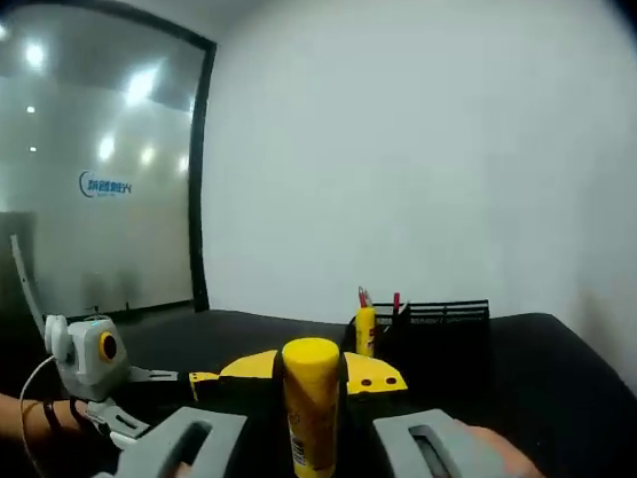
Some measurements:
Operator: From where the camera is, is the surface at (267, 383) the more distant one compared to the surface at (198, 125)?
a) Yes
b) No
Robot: b
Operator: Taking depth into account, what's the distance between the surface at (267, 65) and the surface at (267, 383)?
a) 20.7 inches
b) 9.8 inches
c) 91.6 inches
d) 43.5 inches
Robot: d
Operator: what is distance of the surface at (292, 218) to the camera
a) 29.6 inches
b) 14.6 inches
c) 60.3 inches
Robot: a
